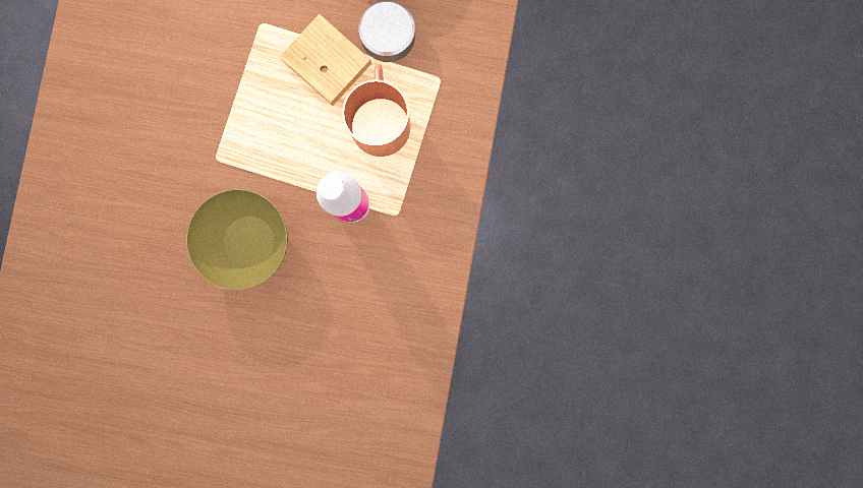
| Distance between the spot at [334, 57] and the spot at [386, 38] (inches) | 3.4 |
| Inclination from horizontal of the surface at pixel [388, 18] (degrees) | 0 |
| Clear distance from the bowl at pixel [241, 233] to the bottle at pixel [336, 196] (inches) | 2.6 |
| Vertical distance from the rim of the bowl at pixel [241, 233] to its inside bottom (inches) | 2.1 |
